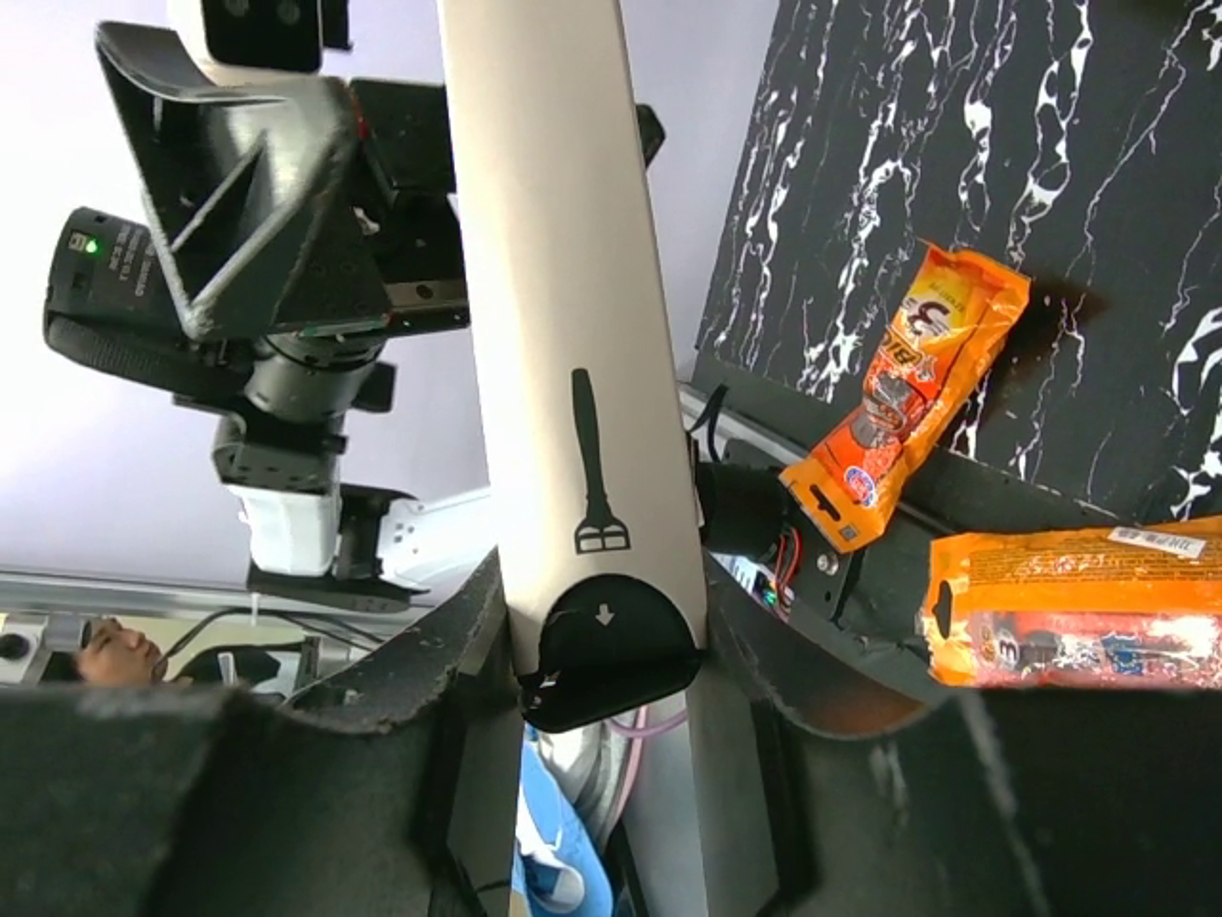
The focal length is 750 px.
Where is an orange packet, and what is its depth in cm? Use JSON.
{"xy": [961, 306], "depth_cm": 35.4}
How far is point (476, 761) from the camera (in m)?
0.09
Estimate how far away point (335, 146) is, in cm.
16.9
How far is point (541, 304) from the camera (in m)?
0.12
